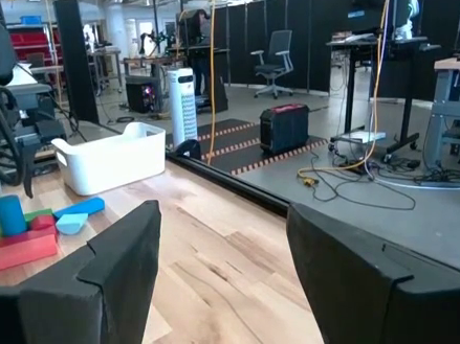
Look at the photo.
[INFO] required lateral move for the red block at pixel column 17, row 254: left
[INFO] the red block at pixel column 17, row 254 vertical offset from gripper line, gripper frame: down: 8.0 inches
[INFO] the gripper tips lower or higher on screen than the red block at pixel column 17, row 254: higher
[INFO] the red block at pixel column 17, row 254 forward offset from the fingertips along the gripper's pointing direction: 9.9 inches
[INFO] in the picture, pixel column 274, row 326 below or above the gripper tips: below
